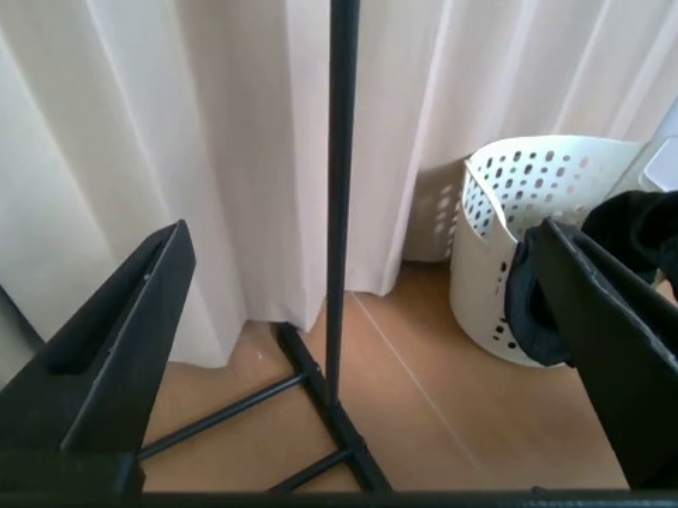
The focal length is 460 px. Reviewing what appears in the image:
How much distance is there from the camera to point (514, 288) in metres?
0.700

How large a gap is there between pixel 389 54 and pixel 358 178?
0.225 m

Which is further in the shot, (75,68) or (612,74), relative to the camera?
(612,74)

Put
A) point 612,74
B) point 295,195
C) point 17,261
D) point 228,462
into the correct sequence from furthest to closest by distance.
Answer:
1. point 612,74
2. point 228,462
3. point 295,195
4. point 17,261

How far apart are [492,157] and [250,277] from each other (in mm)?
541

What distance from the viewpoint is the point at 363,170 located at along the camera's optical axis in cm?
80.1

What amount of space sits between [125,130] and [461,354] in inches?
30.05

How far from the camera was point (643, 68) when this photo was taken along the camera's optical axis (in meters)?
0.943

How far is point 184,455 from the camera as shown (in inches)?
31.70

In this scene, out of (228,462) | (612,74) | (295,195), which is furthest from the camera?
(612,74)

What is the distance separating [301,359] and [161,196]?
46.7 centimetres

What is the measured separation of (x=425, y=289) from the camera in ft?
3.578

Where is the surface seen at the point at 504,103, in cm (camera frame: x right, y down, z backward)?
(30.6, -27.9, -86.0)

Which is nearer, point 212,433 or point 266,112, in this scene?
point 266,112

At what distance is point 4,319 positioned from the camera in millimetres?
575

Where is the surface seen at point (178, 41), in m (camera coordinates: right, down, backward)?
(-0.188, -0.250, -0.538)

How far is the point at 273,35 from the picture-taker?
0.520m

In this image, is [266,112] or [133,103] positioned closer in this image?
[133,103]

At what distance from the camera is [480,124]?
0.844 m

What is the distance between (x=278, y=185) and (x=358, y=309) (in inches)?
17.63

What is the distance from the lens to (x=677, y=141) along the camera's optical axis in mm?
1138

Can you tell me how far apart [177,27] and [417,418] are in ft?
2.447

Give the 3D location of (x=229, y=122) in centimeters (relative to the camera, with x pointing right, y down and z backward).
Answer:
(-14.8, -17.8, -62.1)
